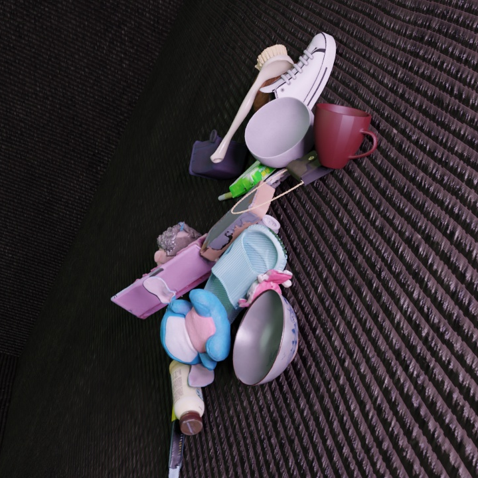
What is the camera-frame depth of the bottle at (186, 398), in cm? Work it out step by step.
Edge pixels: (184, 364), (191, 435)
Actual size parallel to the image plane: about 13.4 cm
Size in the image = sqrt((191 - 184)^2 + (435 - 364)^2) = 71 px
Focal length: about 610 px
Distance = focal length * actual size / size in the image = 610 * 13.4 / 71 = 115.1 cm
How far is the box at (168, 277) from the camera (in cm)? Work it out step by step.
Edge pixels: (110, 299), (206, 235)
Actual size parallel to the image plane: about 24.1 cm
Size in the image = sqrt((206 - 110)^2 + (299 - 235)^2) = 115 px
Distance = focal length * actual size / size in the image = 610 * 24.1 / 115 = 127.8 cm
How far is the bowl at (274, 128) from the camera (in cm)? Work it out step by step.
Edge pixels: (278, 97), (278, 167)
Actual size parallel to the image plane: about 12.8 cm
Size in the image = 167 - 97 = 70 px
Distance = focal length * actual size / size in the image = 610 * 12.8 / 70 = 111.5 cm
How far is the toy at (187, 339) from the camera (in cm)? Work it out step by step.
Edge pixels: (158, 276), (189, 385)
Actual size parallel to the image plane: about 20.4 cm
Size in the image = sqrt((189 - 158)^2 + (385 - 276)^2) = 113 px
Distance = focal length * actual size / size in the image = 610 * 20.4 / 113 = 110.1 cm
